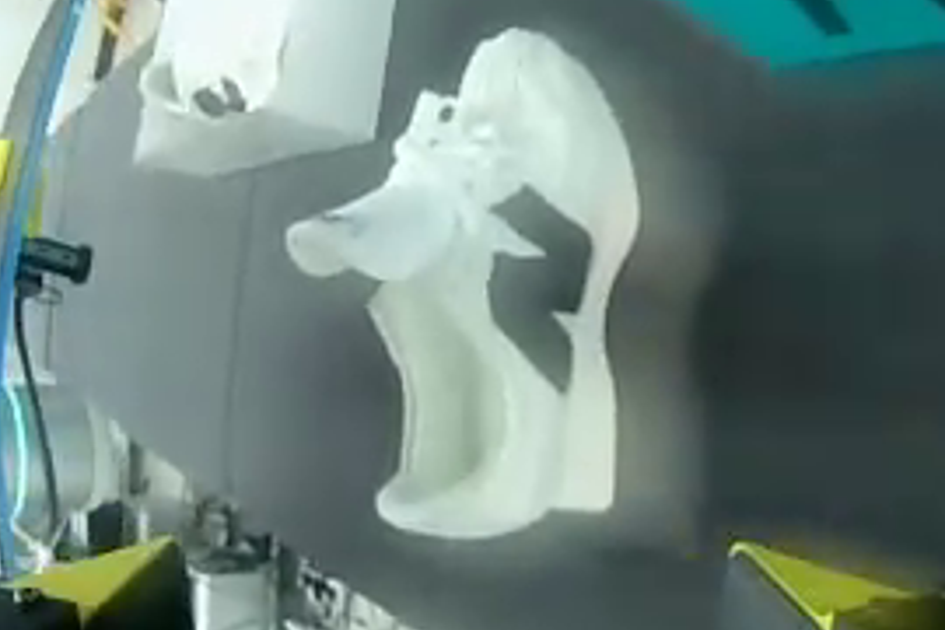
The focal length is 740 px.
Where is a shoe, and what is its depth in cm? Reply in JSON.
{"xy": [491, 281], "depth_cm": 36.1}
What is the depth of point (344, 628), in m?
1.86
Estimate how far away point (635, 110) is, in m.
0.41
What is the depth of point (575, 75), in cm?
40.6
